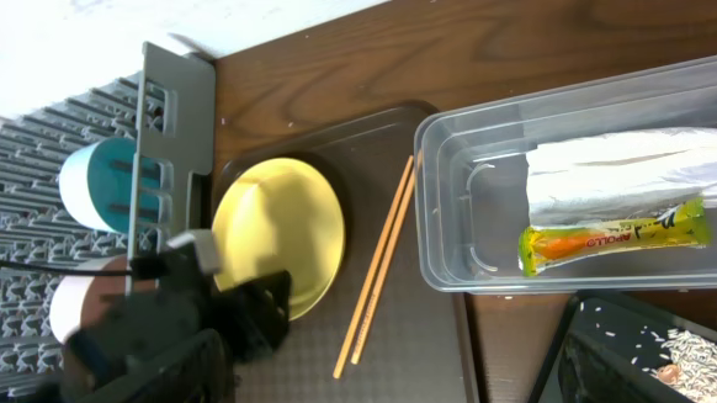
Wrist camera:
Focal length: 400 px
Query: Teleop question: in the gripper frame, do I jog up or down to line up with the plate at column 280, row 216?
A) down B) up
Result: A) down
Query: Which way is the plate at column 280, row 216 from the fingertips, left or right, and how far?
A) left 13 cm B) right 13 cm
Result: A) left 13 cm
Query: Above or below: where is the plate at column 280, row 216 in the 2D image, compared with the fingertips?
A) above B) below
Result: A) above
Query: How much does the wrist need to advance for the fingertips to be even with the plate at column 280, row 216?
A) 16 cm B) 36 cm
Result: B) 36 cm
